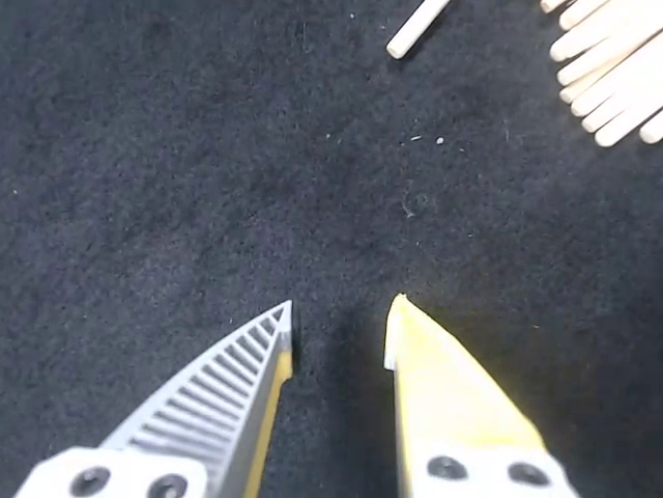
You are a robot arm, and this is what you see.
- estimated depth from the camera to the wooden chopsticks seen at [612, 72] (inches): 5.2
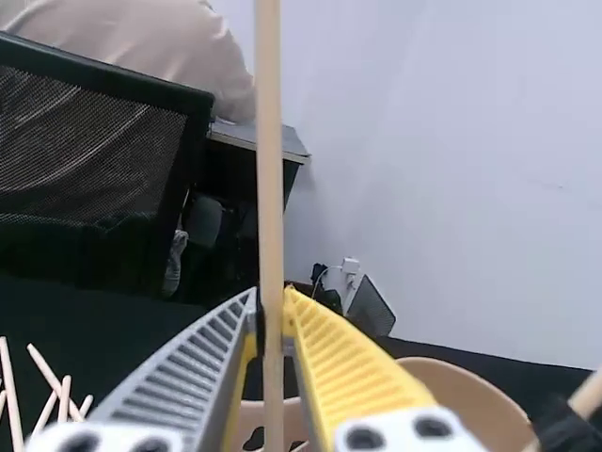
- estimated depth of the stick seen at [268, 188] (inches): 4.8
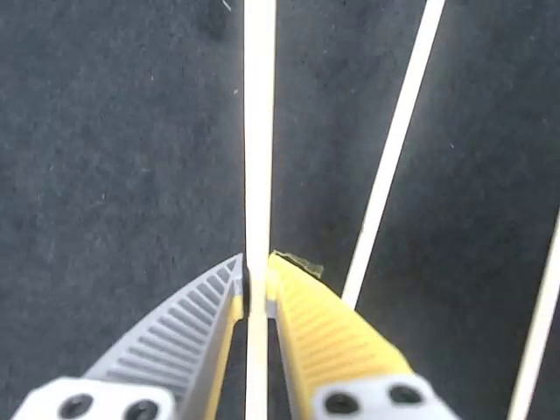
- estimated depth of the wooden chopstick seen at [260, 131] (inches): 4.5
